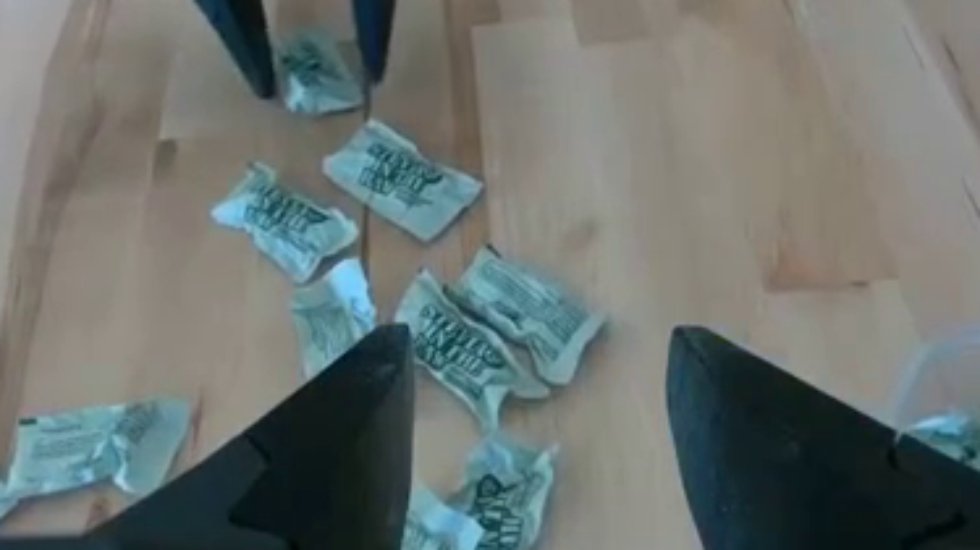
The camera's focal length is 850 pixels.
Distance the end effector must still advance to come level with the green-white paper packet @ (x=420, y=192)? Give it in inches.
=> Close to 7.8 in.
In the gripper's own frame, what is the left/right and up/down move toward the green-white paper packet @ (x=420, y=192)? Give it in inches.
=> It's 1.1 in to the left and 1.7 in down.
